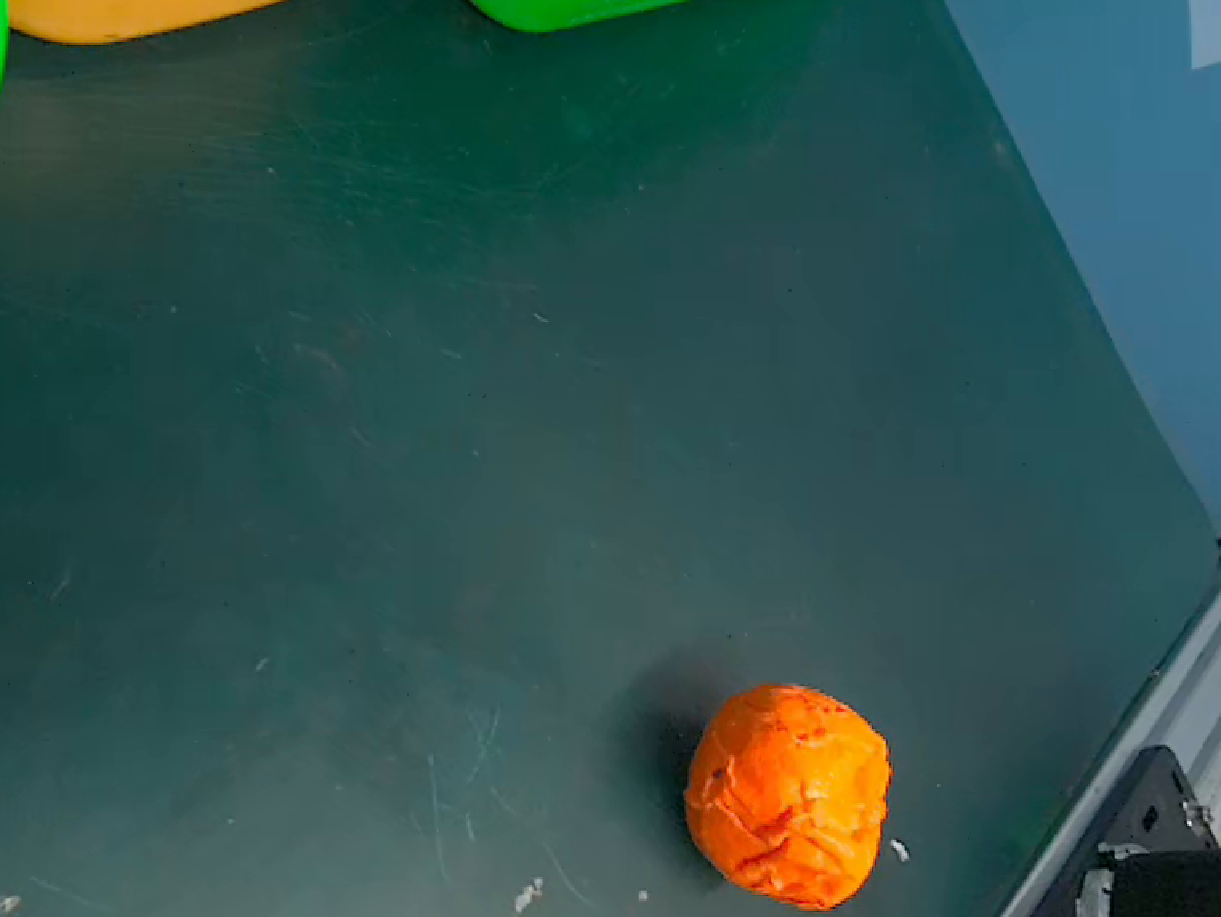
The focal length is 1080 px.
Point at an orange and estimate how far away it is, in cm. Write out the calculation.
Location: (784, 803)
Edge pixels: (694, 762), (881, 824)
Apparent size = sqrt((881 - 694)^2 + (824 - 762)^2) = 197 px
True size: about 5.6 cm
Depth = focal length * true size / apparent size = 1080 * 5.6 / 197 = 30.7 cm
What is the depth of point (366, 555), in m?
0.30
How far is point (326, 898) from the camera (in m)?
0.27
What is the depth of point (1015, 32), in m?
0.61
